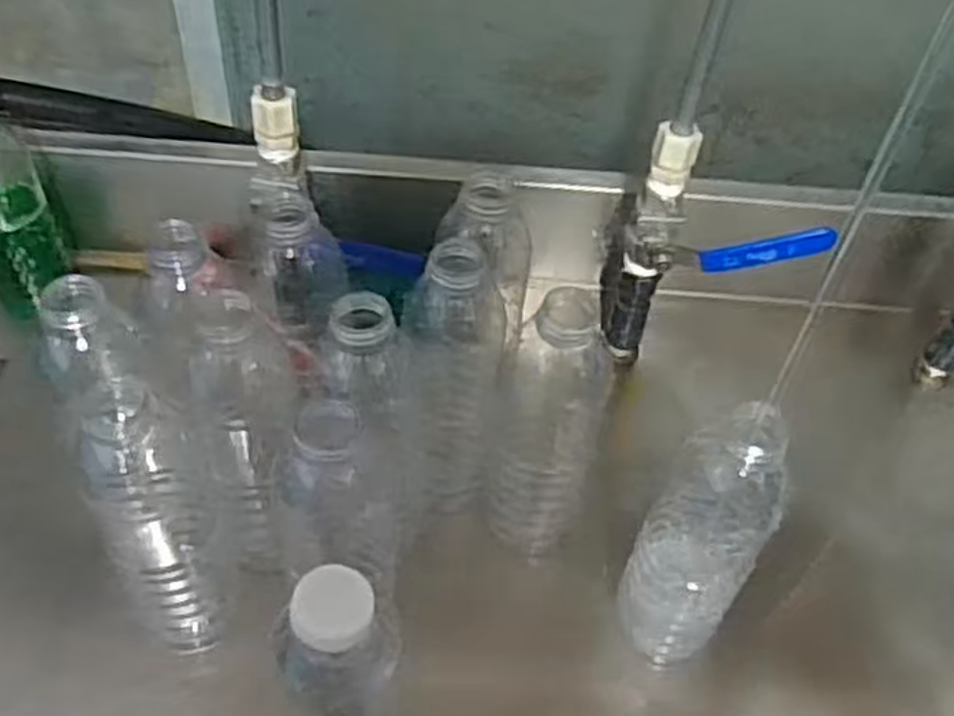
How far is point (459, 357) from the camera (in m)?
0.523
